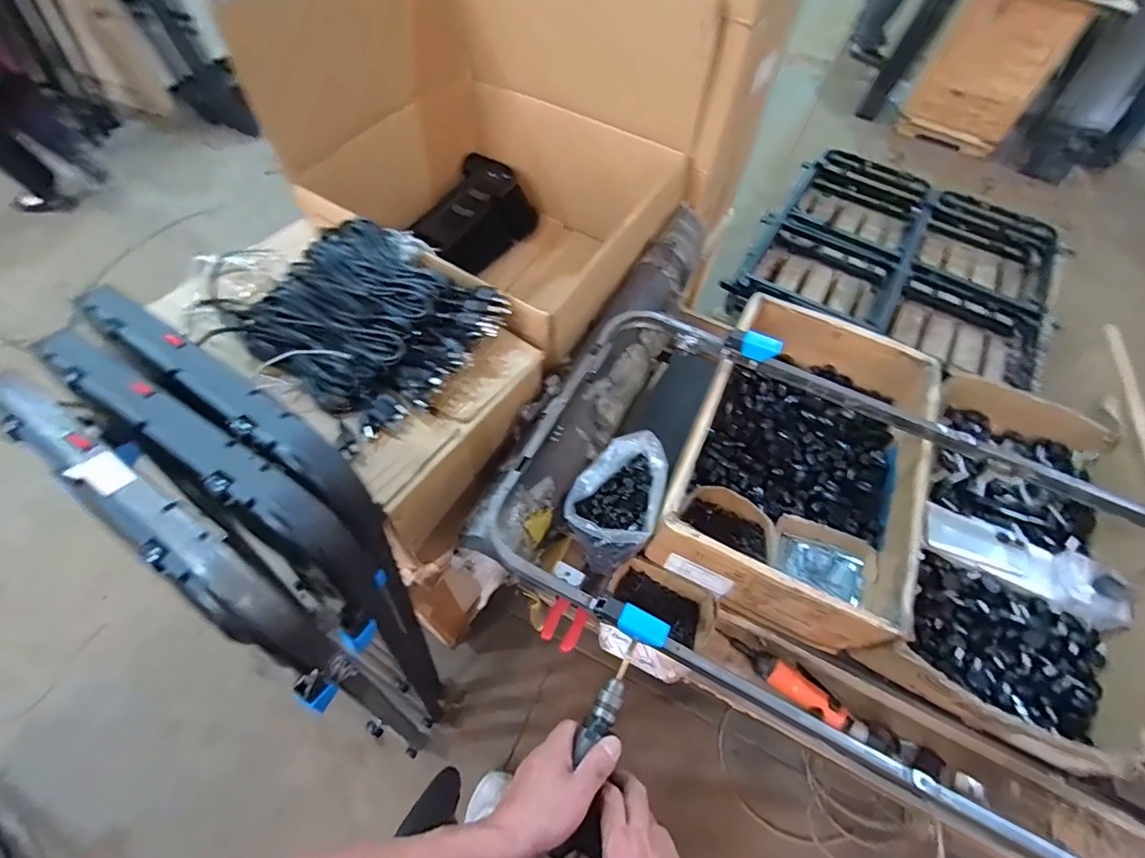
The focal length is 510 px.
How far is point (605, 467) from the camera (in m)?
0.76
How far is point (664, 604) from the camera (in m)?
0.76
